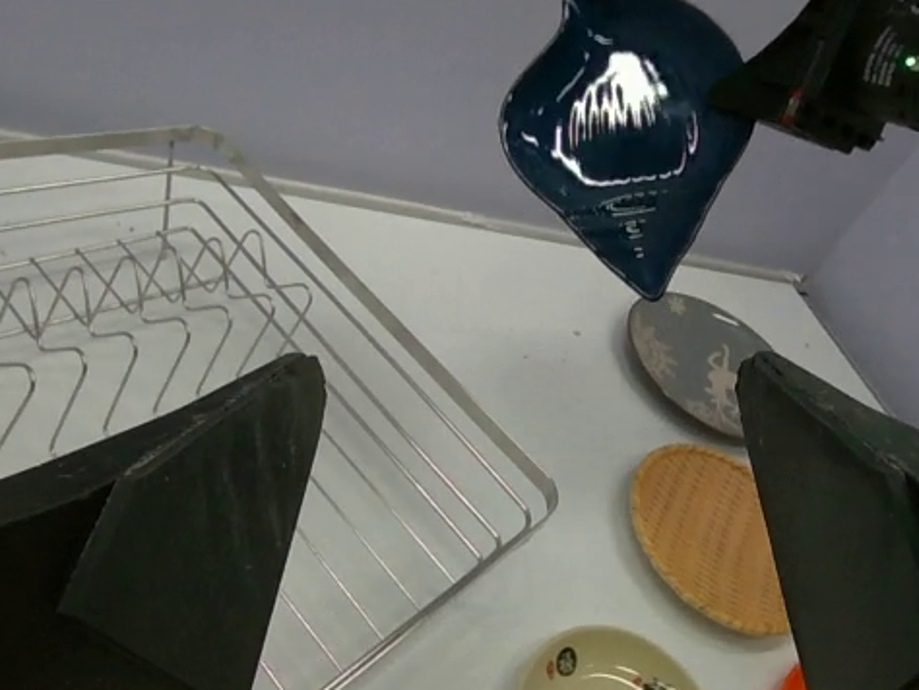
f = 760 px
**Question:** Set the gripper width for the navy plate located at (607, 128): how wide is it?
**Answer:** approximately 14.8 cm

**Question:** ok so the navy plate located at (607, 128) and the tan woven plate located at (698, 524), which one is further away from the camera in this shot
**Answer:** the tan woven plate

